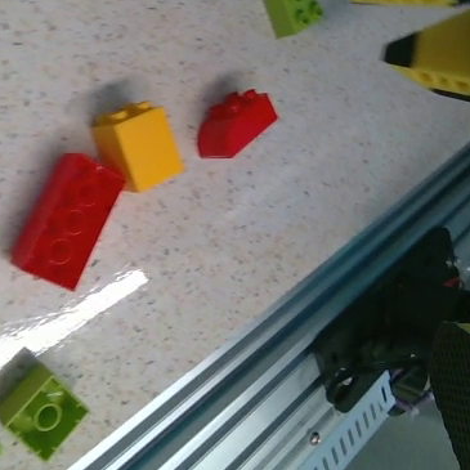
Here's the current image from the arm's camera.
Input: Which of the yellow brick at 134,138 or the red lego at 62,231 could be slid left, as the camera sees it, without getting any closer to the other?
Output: The red lego.
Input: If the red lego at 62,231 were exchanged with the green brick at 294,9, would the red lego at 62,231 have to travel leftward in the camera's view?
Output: No.
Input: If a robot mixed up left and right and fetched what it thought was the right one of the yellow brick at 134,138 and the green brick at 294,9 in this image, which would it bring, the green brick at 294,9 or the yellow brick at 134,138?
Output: The yellow brick.
